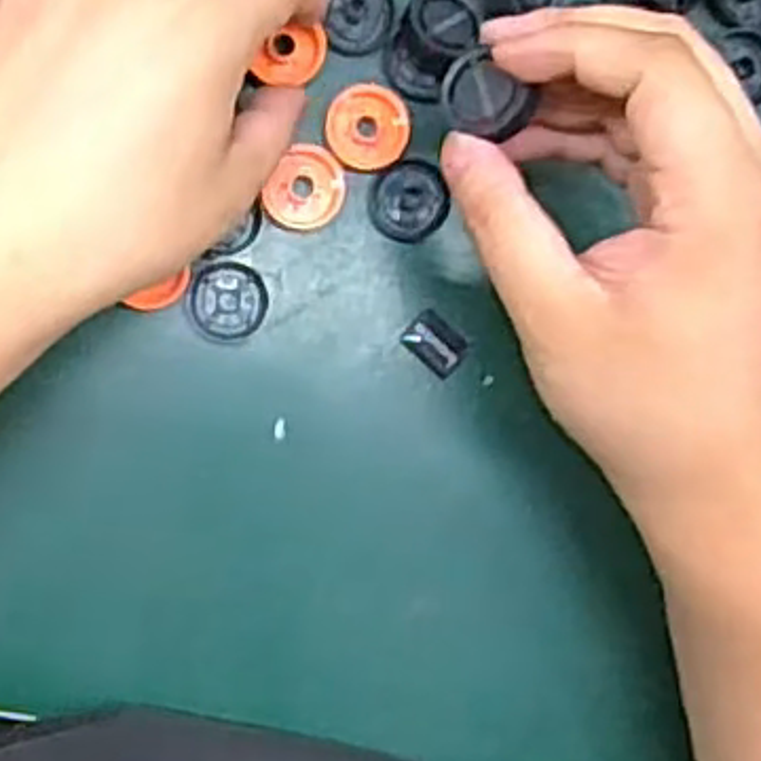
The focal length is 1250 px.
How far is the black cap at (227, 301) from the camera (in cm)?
39.3
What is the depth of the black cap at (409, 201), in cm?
39.5
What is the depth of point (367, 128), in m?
0.386
